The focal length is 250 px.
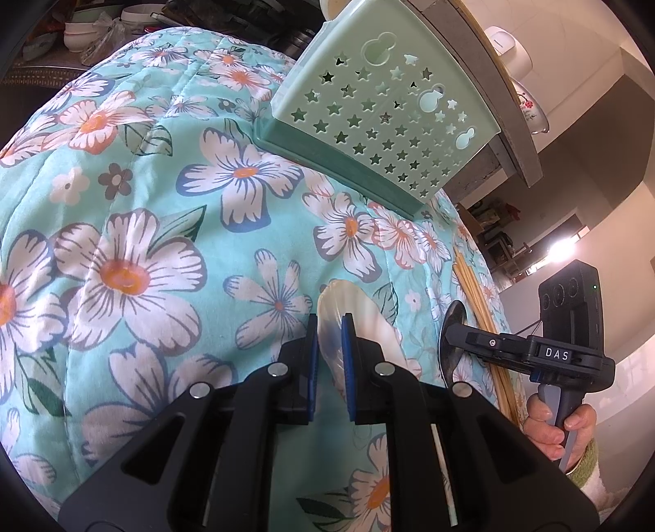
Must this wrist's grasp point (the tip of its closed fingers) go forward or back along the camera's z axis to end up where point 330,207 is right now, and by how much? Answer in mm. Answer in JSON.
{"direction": "forward", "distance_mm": 39}

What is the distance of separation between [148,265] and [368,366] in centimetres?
9.0

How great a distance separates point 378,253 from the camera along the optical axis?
0.592 ft

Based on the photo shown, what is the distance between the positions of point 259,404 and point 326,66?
17.8 cm

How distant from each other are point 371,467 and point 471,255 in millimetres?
336

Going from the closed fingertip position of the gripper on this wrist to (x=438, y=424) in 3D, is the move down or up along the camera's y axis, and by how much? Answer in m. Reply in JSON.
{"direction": "down", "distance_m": 0.018}

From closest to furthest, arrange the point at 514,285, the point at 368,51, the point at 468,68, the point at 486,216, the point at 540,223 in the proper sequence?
the point at 368,51 < the point at 468,68 < the point at 514,285 < the point at 540,223 < the point at 486,216

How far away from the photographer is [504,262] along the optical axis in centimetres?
320.5

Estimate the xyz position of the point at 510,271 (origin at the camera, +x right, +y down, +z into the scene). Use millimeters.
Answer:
(3054, 190, 3425)

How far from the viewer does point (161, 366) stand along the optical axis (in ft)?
0.200

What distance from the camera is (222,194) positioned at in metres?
0.113

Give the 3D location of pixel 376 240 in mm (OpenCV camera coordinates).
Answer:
(35, -15, 186)

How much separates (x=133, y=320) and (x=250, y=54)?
331mm

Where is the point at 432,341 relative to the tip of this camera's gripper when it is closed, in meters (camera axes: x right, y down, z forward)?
(0.077, 0.026, 0.039)

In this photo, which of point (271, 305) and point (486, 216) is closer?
point (271, 305)

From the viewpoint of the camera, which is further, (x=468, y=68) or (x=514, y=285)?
(x=514, y=285)

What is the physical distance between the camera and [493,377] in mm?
210

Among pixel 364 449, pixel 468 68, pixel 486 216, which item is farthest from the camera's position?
pixel 486 216

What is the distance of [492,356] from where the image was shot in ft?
0.515

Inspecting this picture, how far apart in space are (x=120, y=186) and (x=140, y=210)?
0.66 inches

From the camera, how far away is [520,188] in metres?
3.580

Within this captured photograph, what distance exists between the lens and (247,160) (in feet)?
0.454

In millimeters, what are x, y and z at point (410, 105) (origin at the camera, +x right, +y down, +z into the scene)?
(63, -119, 160)

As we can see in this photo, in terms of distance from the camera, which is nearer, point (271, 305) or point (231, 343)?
point (231, 343)

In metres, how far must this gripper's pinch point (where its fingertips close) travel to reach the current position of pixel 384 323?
0.037

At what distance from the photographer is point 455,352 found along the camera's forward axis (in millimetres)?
182

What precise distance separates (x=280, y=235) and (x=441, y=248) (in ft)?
0.643
